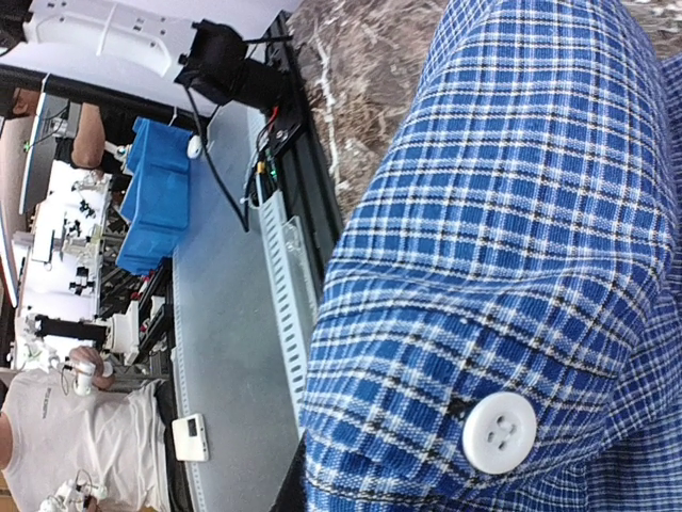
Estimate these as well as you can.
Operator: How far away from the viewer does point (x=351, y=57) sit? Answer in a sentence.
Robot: The distance between the camera and point (x=351, y=57) comes out to 35.5 centimeters.
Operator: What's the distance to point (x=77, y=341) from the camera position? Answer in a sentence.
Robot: The image puts point (x=77, y=341) at a depth of 82.0 centimeters.
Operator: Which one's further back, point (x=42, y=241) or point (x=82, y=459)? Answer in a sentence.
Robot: Between point (x=82, y=459) and point (x=42, y=241), the one that lies farther from the camera is point (x=42, y=241).
